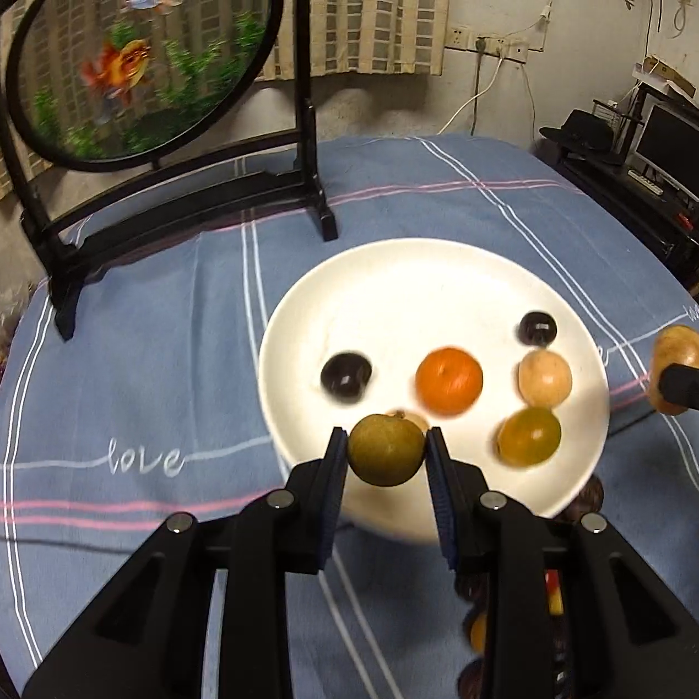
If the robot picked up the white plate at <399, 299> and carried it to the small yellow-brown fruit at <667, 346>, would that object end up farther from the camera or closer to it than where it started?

Closer.

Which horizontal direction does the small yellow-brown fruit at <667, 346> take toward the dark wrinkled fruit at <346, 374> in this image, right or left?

Left.

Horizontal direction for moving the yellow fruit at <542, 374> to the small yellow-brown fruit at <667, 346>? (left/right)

Right.

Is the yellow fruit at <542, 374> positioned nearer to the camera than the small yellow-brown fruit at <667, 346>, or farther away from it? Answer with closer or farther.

Farther.

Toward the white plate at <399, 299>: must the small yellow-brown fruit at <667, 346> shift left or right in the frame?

Left.

